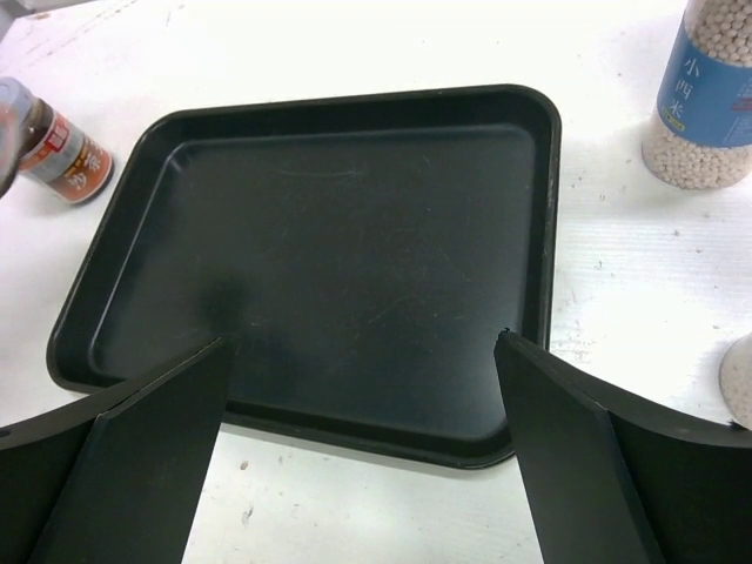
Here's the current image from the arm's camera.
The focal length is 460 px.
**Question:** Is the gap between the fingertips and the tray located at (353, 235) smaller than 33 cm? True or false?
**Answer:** true

